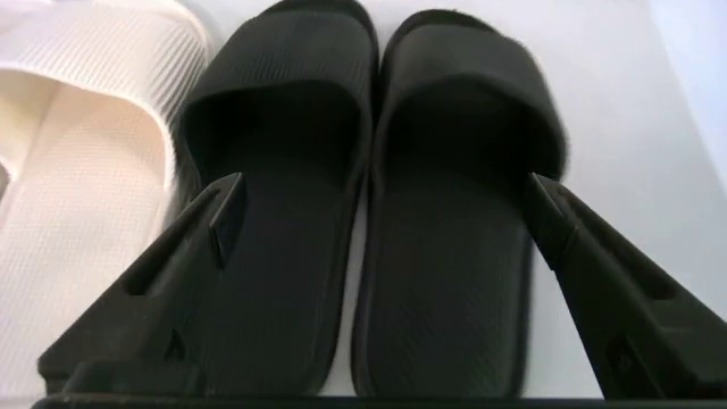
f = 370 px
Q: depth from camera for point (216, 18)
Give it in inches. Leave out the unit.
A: 11.1
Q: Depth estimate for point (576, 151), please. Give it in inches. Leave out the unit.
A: 9.8
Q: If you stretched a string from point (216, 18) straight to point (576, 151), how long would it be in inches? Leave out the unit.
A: 11.0
